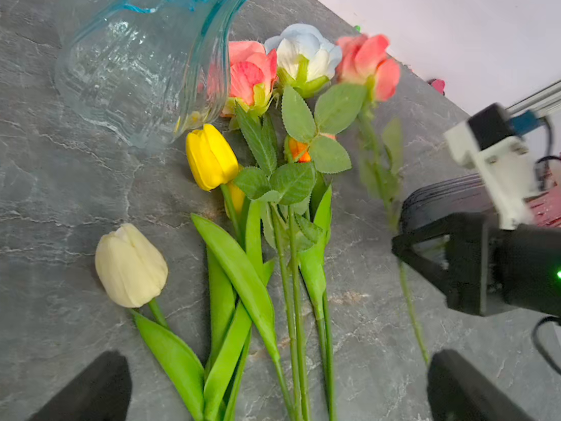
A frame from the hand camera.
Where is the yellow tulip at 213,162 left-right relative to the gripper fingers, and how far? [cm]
4.3 cm to the left

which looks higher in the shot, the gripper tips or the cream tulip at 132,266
the cream tulip at 132,266

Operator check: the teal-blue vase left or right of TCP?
left

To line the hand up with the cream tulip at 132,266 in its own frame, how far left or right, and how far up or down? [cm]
7.9 cm to the left / 4.1 cm down

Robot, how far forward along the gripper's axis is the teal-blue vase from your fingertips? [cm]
13.2 cm

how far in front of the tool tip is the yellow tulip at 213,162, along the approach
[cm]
16.1 cm

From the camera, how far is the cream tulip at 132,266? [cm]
19.1 cm

